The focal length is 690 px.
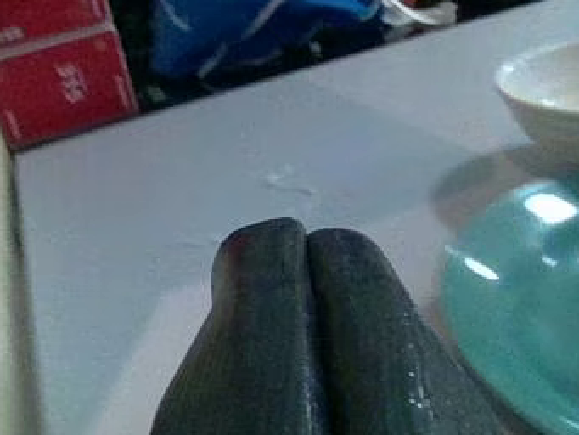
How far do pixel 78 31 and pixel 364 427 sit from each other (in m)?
0.728

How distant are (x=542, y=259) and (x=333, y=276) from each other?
0.259 metres

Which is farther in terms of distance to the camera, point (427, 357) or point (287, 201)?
point (287, 201)

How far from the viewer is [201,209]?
0.472 m

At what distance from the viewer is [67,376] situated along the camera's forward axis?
32.7 centimetres

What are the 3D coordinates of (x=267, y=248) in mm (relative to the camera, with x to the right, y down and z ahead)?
(-3, 4, 85)

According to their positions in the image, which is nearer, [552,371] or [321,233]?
[321,233]

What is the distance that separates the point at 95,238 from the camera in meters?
0.463

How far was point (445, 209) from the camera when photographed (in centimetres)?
40.7

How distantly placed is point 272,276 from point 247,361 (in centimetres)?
1.5

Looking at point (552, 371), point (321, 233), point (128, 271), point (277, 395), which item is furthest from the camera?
point (128, 271)

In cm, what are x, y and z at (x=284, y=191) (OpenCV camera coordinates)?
(-0.4, -1.8, 47.6)

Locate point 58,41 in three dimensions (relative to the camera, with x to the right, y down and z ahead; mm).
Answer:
(-244, -186, 711)

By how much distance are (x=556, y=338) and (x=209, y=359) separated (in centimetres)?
24.2

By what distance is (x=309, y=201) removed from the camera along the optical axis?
454mm

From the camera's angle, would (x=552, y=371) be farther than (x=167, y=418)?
Yes

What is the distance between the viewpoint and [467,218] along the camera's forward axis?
0.393 m

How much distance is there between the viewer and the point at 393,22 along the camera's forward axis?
0.884 metres

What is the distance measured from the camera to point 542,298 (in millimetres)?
300

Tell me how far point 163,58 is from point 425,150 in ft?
1.516

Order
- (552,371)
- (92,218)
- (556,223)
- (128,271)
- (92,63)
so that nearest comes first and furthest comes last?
(552,371), (556,223), (128,271), (92,218), (92,63)

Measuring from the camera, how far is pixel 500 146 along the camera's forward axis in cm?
47.3

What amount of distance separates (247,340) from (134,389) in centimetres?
25.9
